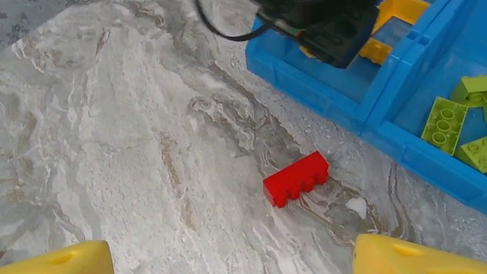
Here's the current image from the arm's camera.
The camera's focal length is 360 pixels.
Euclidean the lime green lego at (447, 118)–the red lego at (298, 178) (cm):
17
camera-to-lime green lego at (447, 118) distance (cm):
36
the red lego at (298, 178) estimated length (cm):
7
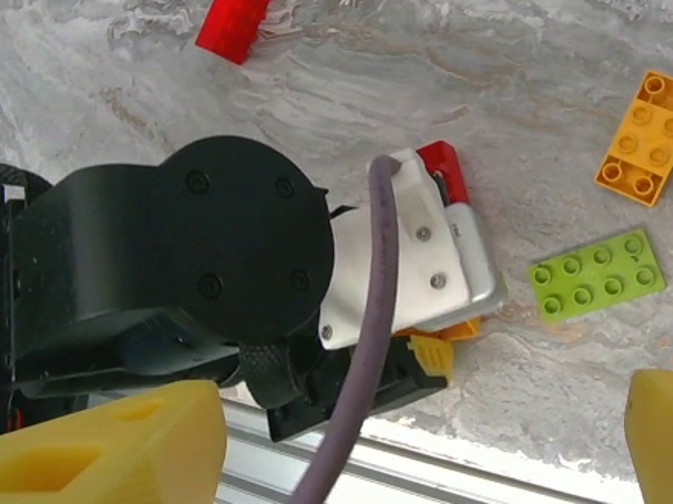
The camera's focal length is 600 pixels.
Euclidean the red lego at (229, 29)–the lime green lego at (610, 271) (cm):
30
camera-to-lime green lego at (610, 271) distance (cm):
30
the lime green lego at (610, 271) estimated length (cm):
6
